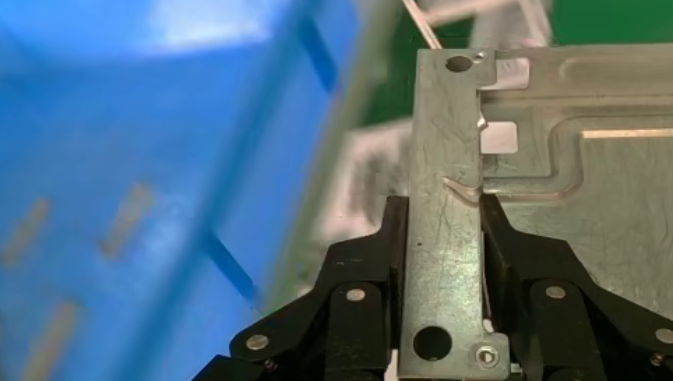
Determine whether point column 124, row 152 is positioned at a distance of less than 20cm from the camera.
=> Nope.
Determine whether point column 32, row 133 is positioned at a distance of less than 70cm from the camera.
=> Yep.
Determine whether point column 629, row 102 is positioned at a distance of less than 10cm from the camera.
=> Nope.
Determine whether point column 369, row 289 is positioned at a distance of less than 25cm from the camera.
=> Yep.
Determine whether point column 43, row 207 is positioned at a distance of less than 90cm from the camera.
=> Yep.
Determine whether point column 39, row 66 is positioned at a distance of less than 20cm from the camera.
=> Nope.
